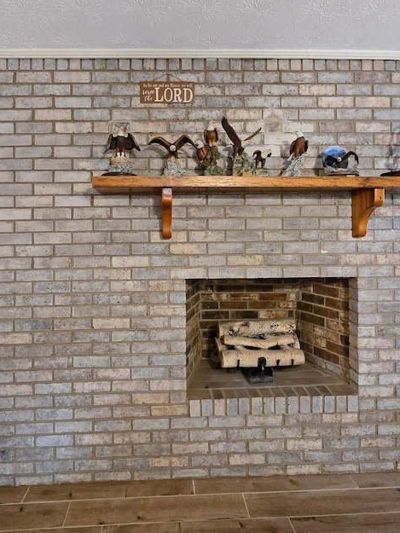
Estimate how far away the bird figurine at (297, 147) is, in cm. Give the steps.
Endpoints: (299, 132), (297, 159)
True size ~ 14.4 cm
Apparent size = sqrt((299 - 297)**2 + (159 - 132)**2) = 27 px
Focal length ~ 380 px
Distance = focal length * true size / apparent size = 380 * 14.4 / 27 = 202.7 cm
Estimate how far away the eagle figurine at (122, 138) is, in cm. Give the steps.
Endpoints: (104, 149), (140, 149)
True size ~ 18.5 cm
Apparent size = 140 - 104 = 36 px
Distance = focal length * true size / apparent size = 380 * 18.5 / 36 = 195.3 cm
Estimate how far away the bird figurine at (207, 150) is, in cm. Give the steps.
Endpoints: (209, 125), (214, 175)
True size ~ 26.6 cm
Apparent size = sqrt((214 - 209)**2 + (175 - 125)**2) = 50 px
Distance = focal length * true size / apparent size = 380 * 26.6 / 50 = 202.2 cm
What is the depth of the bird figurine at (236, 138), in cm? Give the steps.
Endpoints: (222, 127), (261, 128)
True size ~ 20.5 cm
Apparent size = sqrt((261 - 222)**2 + (128 - 127)**2) = 39 px
Distance = focal length * true size / apparent size = 380 * 20.5 / 39 = 199.7 cm
